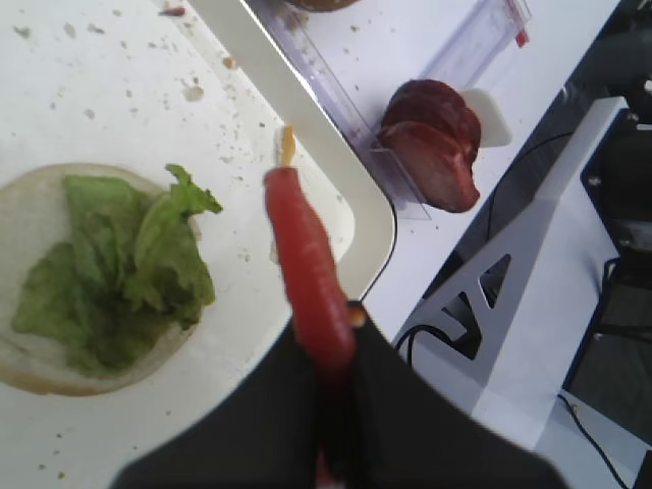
The distance between the camera and the point at 41,30 comes out to 0.187 m.
In this photo, of the point at 59,383 and the point at 505,359, the more distant one is the point at 505,359.
The point at 282,121 sits 0.249 m from the camera.
A straight line from the point at 41,30 to the point at 166,285 would be 0.106 m long.
The distance from the camera to the point at 166,285 is 0.190 m.
